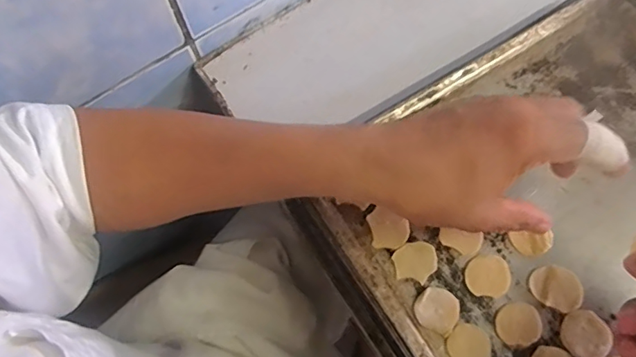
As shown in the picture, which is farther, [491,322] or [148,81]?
[148,81]

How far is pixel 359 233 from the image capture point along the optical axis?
37.7cm

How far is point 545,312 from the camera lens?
0.353 meters

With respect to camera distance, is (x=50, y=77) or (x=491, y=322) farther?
(x=50, y=77)

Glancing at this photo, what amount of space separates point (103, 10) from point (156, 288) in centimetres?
28.6

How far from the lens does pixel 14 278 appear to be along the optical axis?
0.924 ft

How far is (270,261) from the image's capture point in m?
0.555

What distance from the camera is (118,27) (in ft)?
1.350

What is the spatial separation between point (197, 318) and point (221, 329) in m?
0.027

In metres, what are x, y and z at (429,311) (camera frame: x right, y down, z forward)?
(0.078, 0.093, 0.349)

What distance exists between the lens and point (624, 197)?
14.91 inches

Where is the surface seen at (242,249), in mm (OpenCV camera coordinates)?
(-84, 78, 553)

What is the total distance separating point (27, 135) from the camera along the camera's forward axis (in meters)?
0.320

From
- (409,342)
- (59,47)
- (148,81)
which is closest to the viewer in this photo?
(409,342)

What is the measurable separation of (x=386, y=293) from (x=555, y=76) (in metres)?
0.233

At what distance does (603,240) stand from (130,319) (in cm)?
45.0

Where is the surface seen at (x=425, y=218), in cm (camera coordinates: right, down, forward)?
(6.4, 2.4, 29.9)

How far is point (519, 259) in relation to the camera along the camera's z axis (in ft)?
1.199

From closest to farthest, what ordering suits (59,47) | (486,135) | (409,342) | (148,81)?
(486,135), (409,342), (59,47), (148,81)

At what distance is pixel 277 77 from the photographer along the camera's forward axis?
492 millimetres

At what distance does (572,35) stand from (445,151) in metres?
0.231

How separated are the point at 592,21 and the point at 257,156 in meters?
0.325

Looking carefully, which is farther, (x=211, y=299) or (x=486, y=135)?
(x=211, y=299)
